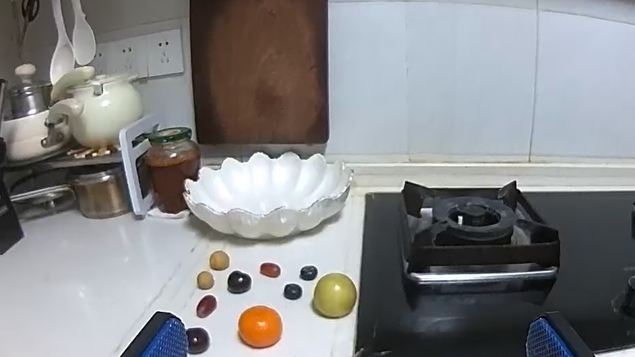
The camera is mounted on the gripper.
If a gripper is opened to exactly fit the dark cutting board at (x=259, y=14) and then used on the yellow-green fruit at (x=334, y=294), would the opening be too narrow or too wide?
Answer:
too wide
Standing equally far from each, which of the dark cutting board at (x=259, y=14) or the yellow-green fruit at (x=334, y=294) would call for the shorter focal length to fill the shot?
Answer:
the dark cutting board
